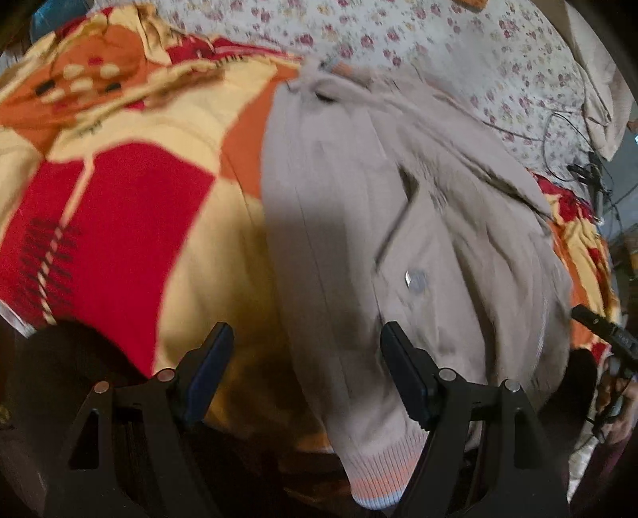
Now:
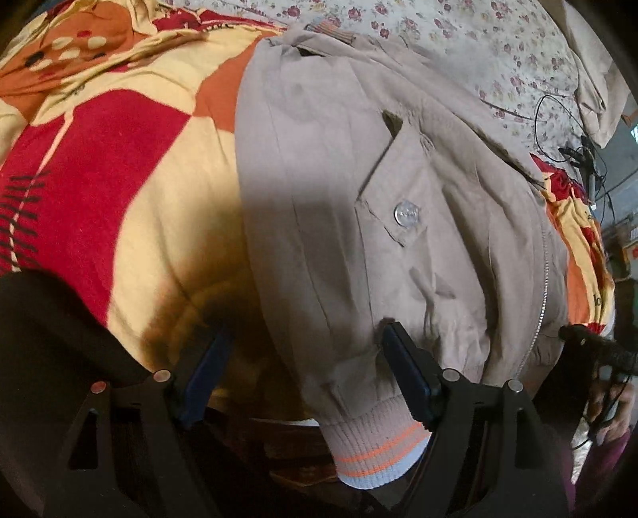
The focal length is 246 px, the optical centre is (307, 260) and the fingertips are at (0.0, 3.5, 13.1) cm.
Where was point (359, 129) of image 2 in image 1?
[376, 191]
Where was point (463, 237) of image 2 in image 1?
[469, 291]
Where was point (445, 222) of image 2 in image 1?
[453, 277]
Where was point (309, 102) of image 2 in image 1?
[330, 162]
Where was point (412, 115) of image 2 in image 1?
[427, 169]
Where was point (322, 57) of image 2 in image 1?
[340, 104]
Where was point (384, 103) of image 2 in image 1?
[401, 159]
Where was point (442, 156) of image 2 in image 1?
[453, 210]
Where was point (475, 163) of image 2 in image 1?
[484, 219]
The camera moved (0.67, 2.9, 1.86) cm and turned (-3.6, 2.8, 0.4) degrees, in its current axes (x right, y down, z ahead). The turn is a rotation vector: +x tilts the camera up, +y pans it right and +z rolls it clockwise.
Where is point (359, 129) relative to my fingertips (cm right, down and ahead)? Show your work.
Match in image 1: (376, 191)
Lens distortion: too large to triangulate
Estimated depth ≈ 14.3 cm
Right of the camera ≈ 3.4 cm
Down from the camera ≈ -8.6 cm
Offset = (right, down, depth) - fingertips = (3.4, -8.6, 14.3) - (0.0, 3.5, 13.1) = (3.4, -12.1, 1.2) cm
Between the fingers? no
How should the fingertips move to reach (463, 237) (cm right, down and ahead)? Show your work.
Match in image 1: (469, 291)
Lens distortion: too large to triangulate
Estimated depth ≈ 14.9 cm
Right of the camera ≈ 11.1 cm
Down from the camera ≈ -1.6 cm
Offset = (right, down, depth) - fingertips = (11.1, -1.6, 14.9) - (0.0, 3.5, 13.1) = (11.1, -5.1, 1.8) cm
Between the fingers? no
